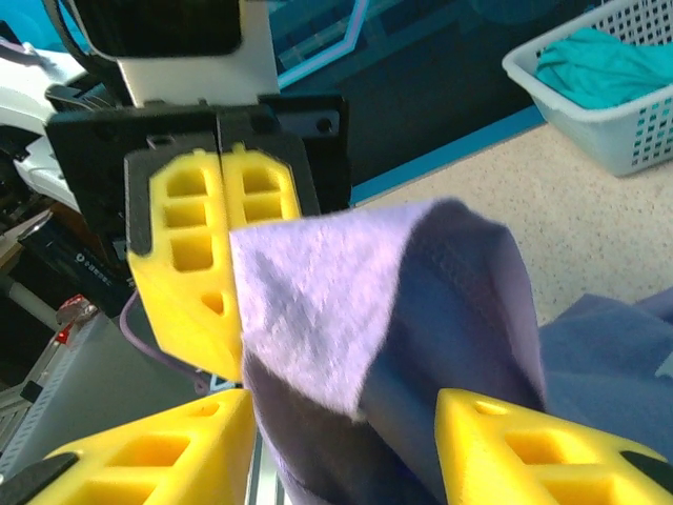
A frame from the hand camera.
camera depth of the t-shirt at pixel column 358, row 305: 82 mm
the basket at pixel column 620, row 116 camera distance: 366 mm
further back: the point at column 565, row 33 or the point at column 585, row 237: The point at column 565, row 33
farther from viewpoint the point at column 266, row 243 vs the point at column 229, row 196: The point at column 229, row 196
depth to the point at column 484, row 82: 642 mm
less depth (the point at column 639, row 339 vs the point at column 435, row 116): The point at column 639, row 339
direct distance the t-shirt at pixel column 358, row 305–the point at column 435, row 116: 655 mm
